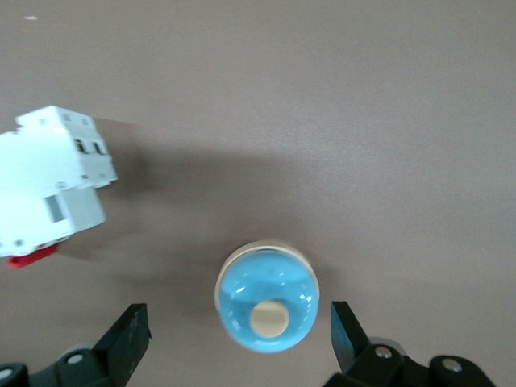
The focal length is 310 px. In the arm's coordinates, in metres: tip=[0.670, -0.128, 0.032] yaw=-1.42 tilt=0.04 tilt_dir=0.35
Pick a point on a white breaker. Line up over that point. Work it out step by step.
White breaker: at (50, 185)
Spot straight below the gripper: (240, 302)
Offset right in the image ~ -0.098 m
Offset up in the image ~ 0.066 m
Image right, in the arm's axes = (cos(yaw), sin(yaw)) = (cos(-1.42), sin(-1.42)) = (0.150, -0.989)
Image up, in the arm's axes = (-sin(yaw), cos(yaw)) = (0.989, 0.150)
Move = offset right * image right + offset up * image up = -0.098 * (0.150, -0.989) + 0.066 * (0.989, 0.150) = (0.051, 0.107) m
New position = tip + move = (0.670, -0.128) + (0.051, 0.107) = (0.721, -0.021) m
Distance to move = sqrt(0.051**2 + 0.107**2) = 0.119 m
Lined up before the move (within 0.02 m)? 0.119 >= 0.02, so no
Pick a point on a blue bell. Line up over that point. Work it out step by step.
Blue bell: at (267, 297)
Spot straight below the gripper: (240, 302)
Offset right in the image ~ 0.015 m
Offset up in the image ~ 0.004 m
Image right, in the arm's axes = (cos(yaw), sin(yaw)) = (cos(-1.42), sin(-1.42)) = (0.150, -0.989)
Image up, in the arm's axes = (-sin(yaw), cos(yaw)) = (0.989, 0.150)
Move = offset right * image right + offset up * image up = 0.015 * (0.150, -0.989) + 0.004 * (0.989, 0.150) = (0.006, -0.014) m
New position = tip + move = (0.670, -0.128) + (0.006, -0.014) = (0.676, -0.142) m
Distance to move = sqrt(0.006**2 + (-0.014)**2) = 0.015 m
Lined up before the move (within 0.02 m)? 0.015 < 0.02, so yes
